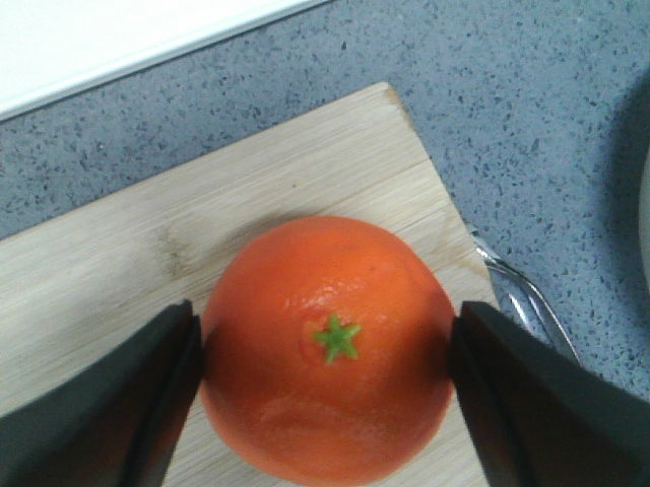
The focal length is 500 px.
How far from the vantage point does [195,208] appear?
0.17 meters

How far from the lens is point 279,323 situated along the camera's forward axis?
10.9 centimetres

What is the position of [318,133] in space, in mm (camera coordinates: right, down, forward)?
(-3, -32, 180)

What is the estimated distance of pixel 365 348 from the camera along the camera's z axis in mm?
107

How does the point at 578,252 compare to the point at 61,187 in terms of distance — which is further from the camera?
the point at 578,252

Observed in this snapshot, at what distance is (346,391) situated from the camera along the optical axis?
0.11 meters

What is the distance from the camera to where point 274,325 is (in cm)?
10.9

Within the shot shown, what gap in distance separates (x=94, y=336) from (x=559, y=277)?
6.85 inches

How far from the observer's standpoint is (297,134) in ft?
0.59

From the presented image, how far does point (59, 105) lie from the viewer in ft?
0.60

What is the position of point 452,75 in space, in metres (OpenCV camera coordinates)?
(0.054, -0.062, 0.212)

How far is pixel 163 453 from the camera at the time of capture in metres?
0.09

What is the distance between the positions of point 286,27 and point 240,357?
0.465 ft

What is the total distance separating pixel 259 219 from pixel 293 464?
8.4cm

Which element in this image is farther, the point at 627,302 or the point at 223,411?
the point at 627,302

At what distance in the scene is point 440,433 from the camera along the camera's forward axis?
6.63 inches

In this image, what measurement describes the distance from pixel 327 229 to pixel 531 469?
6.7cm

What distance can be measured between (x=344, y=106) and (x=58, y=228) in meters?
0.10

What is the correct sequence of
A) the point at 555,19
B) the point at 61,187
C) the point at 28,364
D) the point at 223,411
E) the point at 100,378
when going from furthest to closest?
the point at 555,19, the point at 61,187, the point at 28,364, the point at 223,411, the point at 100,378

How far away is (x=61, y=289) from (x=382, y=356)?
0.358 feet

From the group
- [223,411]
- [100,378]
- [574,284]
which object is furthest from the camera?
[574,284]

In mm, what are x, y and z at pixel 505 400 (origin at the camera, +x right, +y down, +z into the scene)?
(32, 32, 91)

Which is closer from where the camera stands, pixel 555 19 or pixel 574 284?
pixel 574 284
